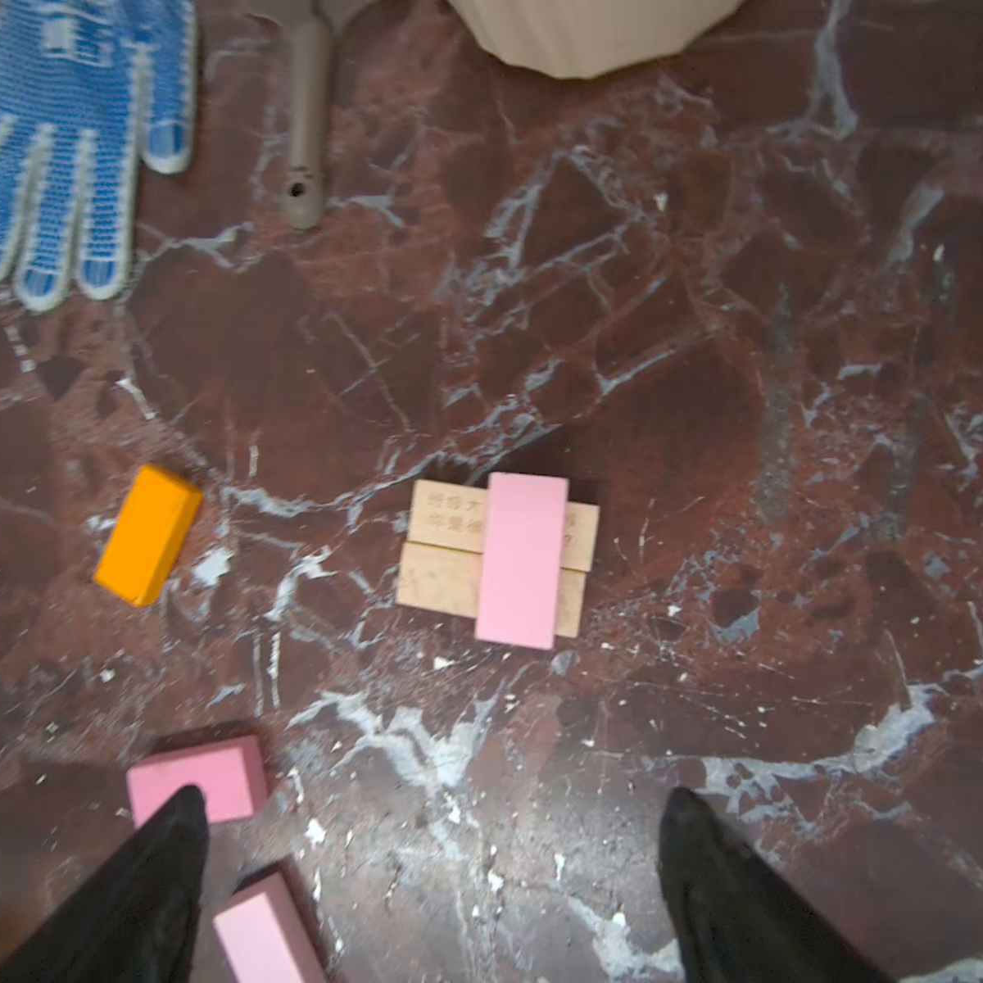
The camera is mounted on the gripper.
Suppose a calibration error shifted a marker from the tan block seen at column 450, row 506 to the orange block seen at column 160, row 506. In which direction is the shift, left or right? left
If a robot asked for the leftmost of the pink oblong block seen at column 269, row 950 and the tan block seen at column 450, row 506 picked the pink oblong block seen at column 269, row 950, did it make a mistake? no
